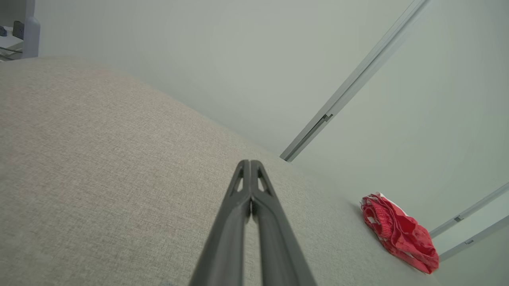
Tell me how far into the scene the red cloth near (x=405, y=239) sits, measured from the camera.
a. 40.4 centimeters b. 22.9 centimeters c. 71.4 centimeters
a. 40.4 centimeters
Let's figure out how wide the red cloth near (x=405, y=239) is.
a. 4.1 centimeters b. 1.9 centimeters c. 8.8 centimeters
c. 8.8 centimeters
